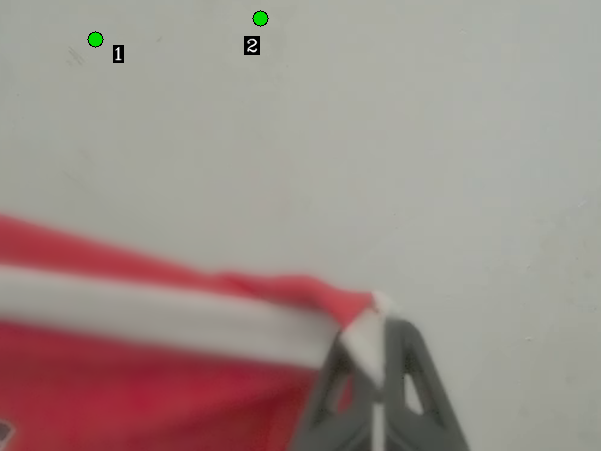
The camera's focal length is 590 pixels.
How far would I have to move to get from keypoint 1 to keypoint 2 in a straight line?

12.9 cm

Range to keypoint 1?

47.2 cm

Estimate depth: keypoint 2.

42.4 cm

